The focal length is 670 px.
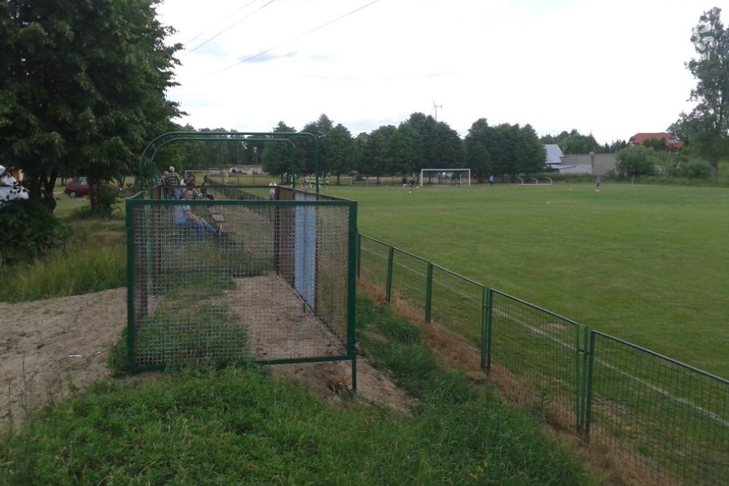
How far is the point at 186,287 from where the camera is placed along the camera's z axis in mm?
5387

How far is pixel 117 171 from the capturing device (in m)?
15.6

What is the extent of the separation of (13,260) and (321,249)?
922 cm

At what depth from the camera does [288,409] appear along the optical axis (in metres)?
4.69

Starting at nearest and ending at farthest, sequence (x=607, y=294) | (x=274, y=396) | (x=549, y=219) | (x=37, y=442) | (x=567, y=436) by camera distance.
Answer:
(x=37, y=442) < (x=274, y=396) < (x=567, y=436) < (x=607, y=294) < (x=549, y=219)

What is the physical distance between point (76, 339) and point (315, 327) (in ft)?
8.32

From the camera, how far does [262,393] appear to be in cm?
480

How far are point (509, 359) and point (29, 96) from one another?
10893mm

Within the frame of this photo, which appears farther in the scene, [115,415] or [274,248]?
[274,248]

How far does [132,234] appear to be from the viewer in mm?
5137

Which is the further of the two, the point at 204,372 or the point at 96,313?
the point at 96,313

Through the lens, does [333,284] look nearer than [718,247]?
Yes

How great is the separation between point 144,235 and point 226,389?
56.2 inches

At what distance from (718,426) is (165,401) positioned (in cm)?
433

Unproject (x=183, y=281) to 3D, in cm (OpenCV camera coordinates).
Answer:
(-145, 30, 536)

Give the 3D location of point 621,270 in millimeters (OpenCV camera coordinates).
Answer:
(5646, 609, 14758)

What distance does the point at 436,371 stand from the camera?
6848 mm

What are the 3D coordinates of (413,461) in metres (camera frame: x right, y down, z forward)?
(0.31, 1.41, 4.34)

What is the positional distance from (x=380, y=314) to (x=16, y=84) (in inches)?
356

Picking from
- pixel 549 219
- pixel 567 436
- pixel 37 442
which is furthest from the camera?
pixel 549 219

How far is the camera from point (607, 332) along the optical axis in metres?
9.38

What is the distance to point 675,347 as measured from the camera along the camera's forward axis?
28.3 ft

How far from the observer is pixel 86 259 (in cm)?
1106
